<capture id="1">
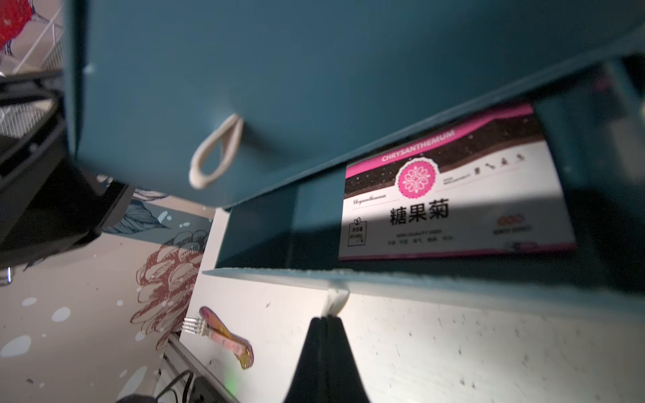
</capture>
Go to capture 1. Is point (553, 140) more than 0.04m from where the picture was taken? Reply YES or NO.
YES
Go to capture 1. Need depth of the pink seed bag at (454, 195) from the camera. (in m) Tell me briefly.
About 0.108m from the camera.
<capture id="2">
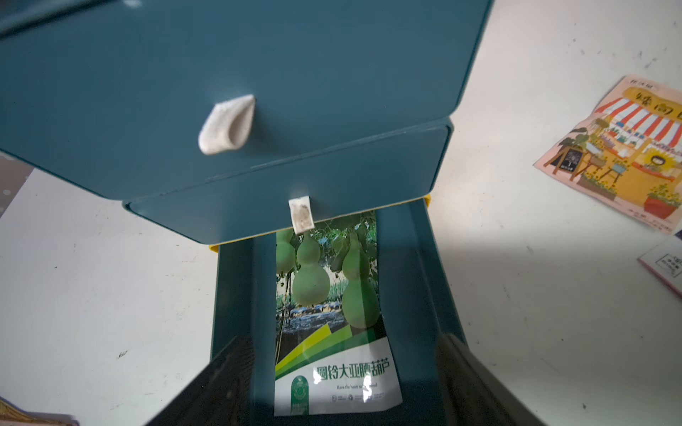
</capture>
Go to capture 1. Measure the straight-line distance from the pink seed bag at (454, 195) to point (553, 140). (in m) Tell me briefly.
~0.039m
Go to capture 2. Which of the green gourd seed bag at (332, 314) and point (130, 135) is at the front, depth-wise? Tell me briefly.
Closer: point (130, 135)
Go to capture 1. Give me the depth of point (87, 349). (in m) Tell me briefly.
0.470m from the camera.
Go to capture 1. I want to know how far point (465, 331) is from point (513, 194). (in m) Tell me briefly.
I'd say 0.126m.
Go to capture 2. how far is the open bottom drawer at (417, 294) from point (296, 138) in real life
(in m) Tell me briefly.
~0.186m
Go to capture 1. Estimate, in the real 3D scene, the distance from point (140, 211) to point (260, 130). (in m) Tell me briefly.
Straight line: 0.637m.
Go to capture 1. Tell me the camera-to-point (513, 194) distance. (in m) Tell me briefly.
I'd estimate 0.090m.
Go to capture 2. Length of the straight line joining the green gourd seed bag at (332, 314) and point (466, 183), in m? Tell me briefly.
About 0.195m.
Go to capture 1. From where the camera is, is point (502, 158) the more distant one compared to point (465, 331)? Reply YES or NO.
NO
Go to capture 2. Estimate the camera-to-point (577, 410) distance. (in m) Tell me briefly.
It's about 0.180m away.
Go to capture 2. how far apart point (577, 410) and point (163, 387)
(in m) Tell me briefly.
It's about 0.354m.
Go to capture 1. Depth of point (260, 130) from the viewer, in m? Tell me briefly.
That's 0.080m.
